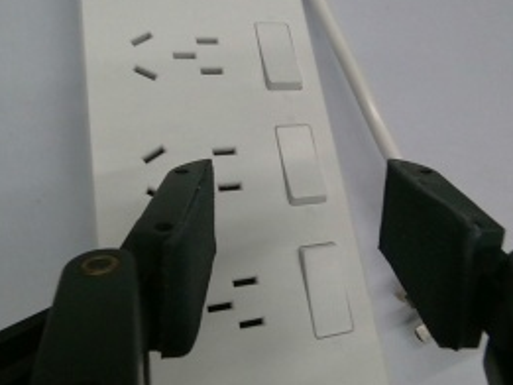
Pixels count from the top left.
Turn the picture a quarter turn counterclockwise: would the switch at <319, 256> be above or below the power strip at <203, 81>?
Above.

Looking at this photo, which side of the power strip at <203, 81> holds the switch at <319, 256>, right or left?
Right.

Discarding the one that sits higher in the picture, which of the power strip at <203, 81> or the switch at <319, 256> is kept?
The switch.

If this photo were turned upside down, which would then appear lower in it: the power strip at <203, 81> or the switch at <319, 256>?
The power strip.

